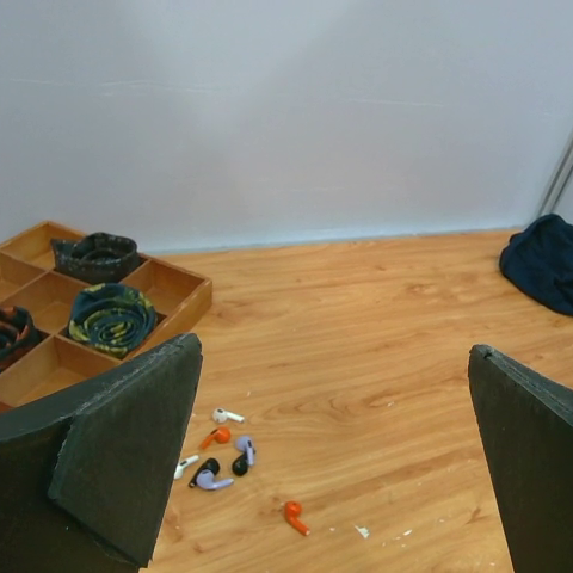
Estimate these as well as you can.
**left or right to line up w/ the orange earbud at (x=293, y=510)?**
That's left.

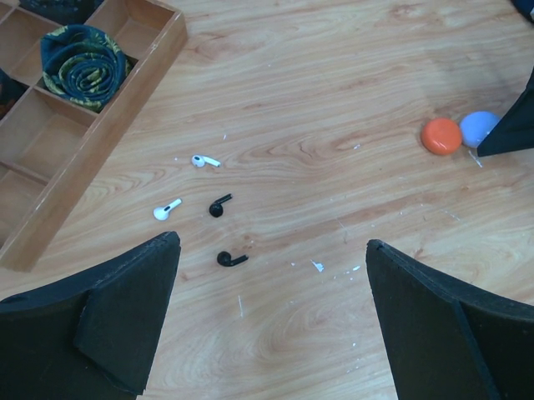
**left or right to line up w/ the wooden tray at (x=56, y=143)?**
That's left.

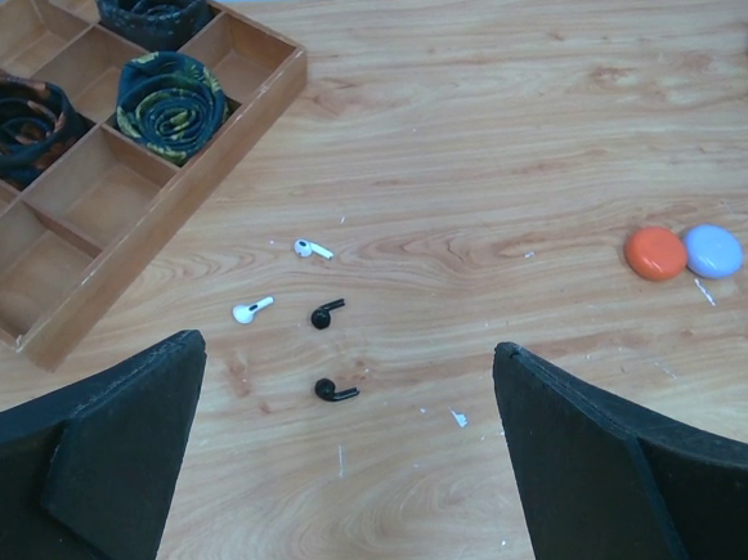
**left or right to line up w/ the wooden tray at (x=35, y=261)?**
That's left.

